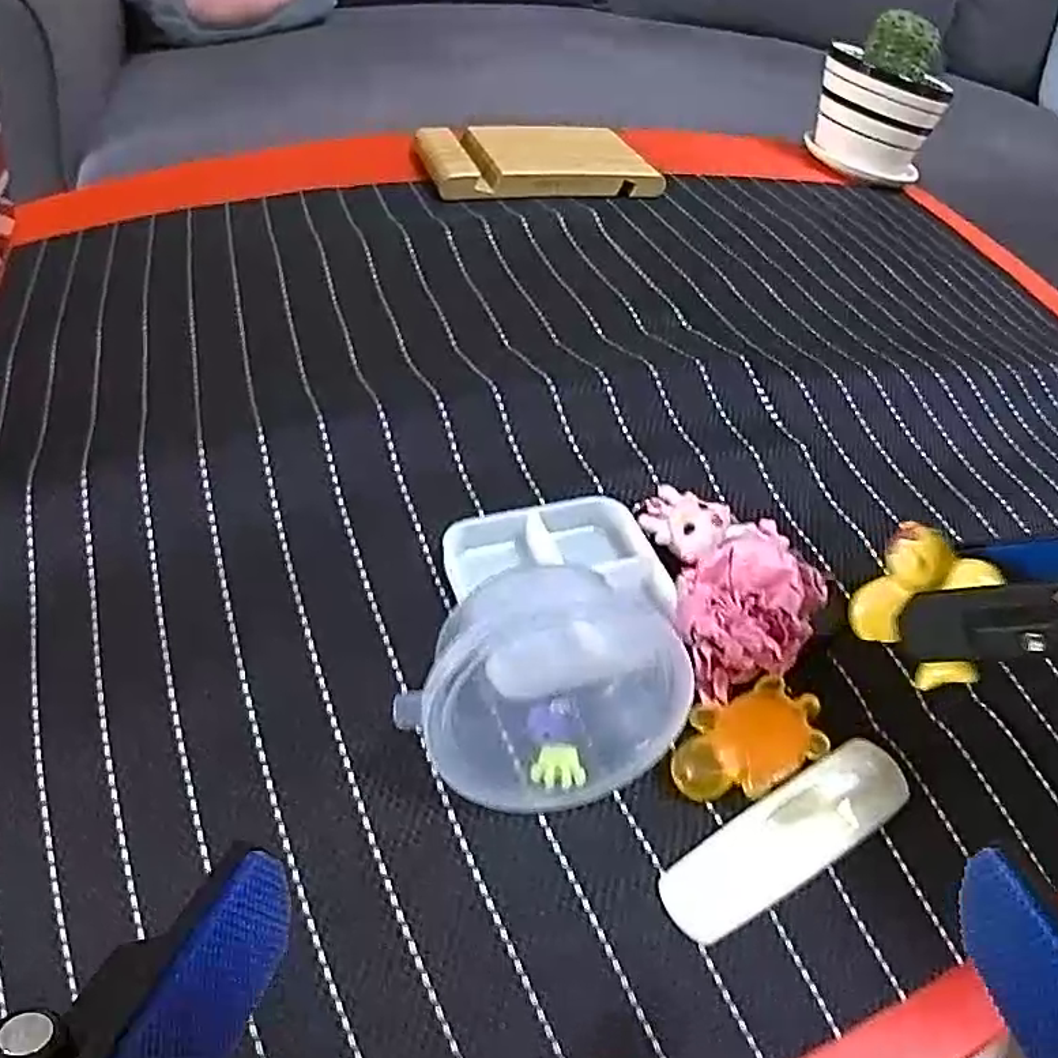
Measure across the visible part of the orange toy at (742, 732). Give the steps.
Physical size ≈ 2.5 cm
Edge pixels: (728, 701), (768, 791)
Size in pixels = √((768 - 728)² + (791 - 701)²) = 98 px
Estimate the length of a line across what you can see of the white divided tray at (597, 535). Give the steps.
Physical size ≈ 6.1 cm
Edge pixels: (443, 541), (657, 557)
Size in pixels = √((657 - 443)² + (557 - 541)²) = 215 px
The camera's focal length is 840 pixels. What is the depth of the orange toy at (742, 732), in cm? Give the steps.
Depth = focal length × physical size / size in pixels = 840 × 2.5 / 98 = 21.4 cm
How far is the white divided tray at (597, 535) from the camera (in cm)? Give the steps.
Depth = focal length × physical size / size in pixels = 840 × 6.1 / 215 = 23.8 cm
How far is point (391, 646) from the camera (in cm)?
21.9
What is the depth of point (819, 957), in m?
0.186
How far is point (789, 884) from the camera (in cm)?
19.0
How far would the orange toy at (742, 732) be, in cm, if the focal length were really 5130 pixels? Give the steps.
Depth = focal length × physical size / size in pixels = 5130 × 2.5 / 98 = 130.9 cm
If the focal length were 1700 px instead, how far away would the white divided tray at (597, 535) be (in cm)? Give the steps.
Depth = focal length × physical size / size in pixels = 1700 × 6.1 / 215 = 48.2 cm
